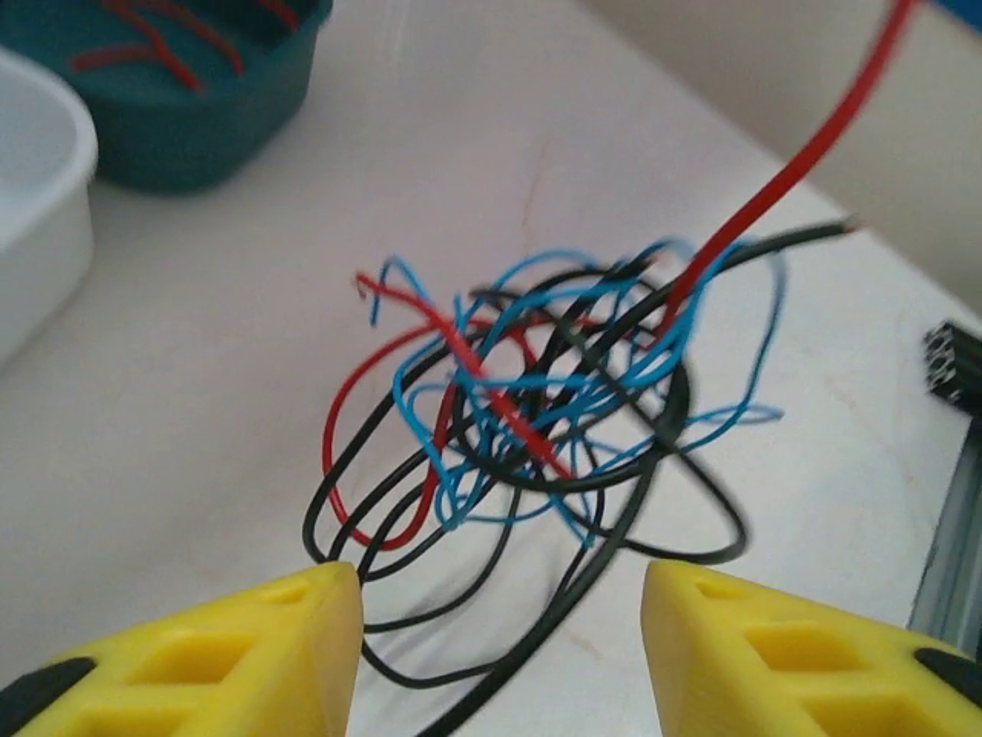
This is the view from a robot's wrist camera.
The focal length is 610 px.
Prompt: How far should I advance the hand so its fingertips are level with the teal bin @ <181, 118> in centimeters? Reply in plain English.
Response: 19.5 centimetres forward.

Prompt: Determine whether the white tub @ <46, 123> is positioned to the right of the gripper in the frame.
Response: No

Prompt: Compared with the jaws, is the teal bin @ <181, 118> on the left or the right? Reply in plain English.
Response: My answer: left.

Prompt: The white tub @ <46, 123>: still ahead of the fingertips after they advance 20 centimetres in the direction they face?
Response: No

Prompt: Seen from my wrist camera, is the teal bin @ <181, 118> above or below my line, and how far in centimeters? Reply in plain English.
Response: It's 5.8 centimetres up.

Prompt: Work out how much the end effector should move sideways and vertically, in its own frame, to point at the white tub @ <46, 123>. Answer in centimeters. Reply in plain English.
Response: Move the gripper 17.1 centimetres left and 5.7 centimetres up.

